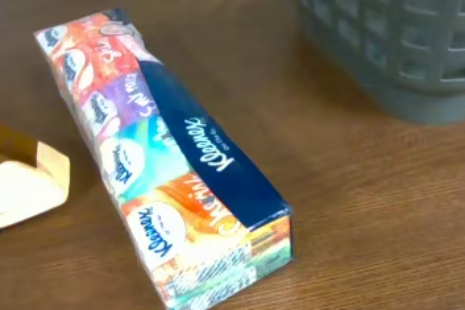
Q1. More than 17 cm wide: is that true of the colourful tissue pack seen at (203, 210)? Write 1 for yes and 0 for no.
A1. 0

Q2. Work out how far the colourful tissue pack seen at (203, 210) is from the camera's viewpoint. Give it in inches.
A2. 8.1

